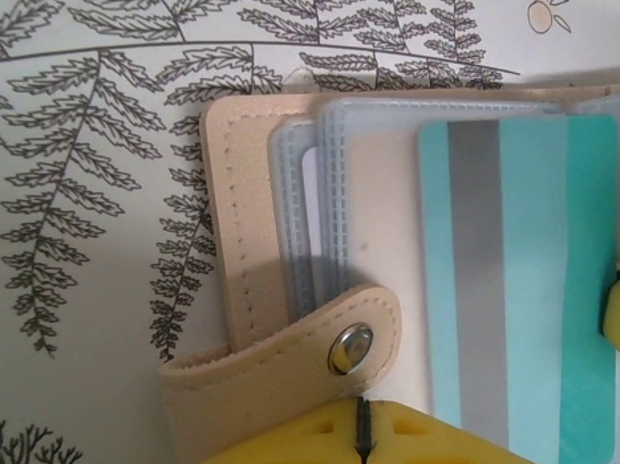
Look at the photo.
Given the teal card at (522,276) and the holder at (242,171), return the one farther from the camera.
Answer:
teal card
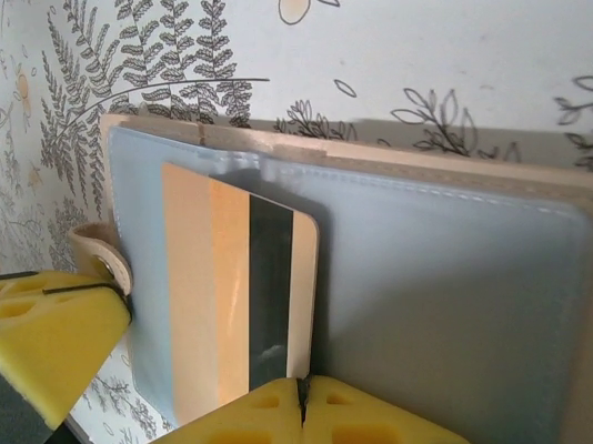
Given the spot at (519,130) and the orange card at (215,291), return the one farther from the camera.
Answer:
orange card at (215,291)
